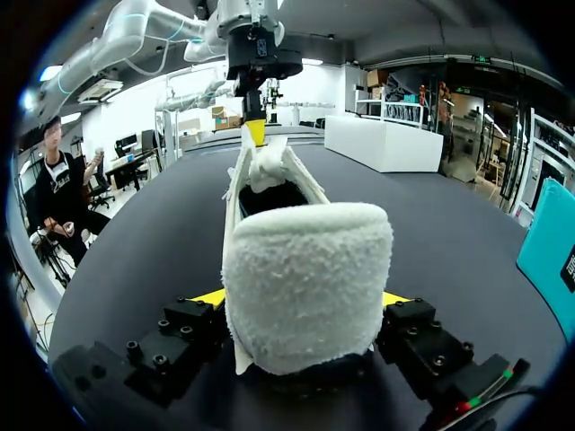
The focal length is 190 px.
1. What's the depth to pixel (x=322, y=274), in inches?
2.1 in.
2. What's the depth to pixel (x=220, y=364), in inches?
3.7 in.
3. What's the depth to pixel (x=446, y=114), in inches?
84.5 in.
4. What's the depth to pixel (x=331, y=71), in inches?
144.4 in.
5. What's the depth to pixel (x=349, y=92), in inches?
158.6 in.
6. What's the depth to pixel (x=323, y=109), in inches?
146.0 in.
